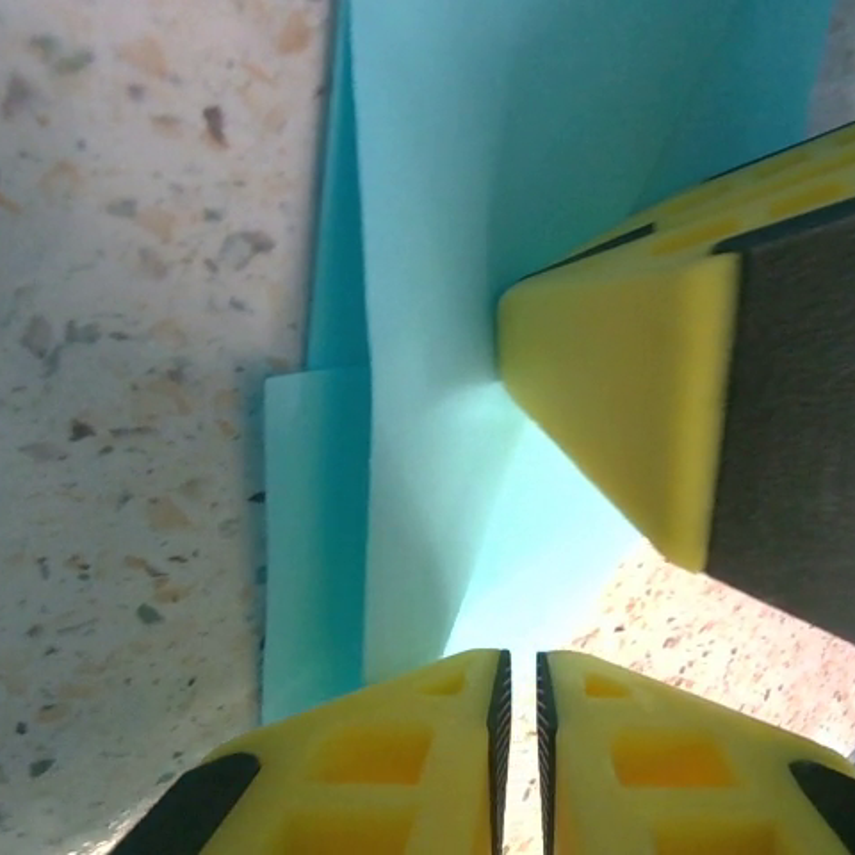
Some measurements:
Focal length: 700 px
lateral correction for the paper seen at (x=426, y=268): left
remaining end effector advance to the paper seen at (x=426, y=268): 2 centimeters
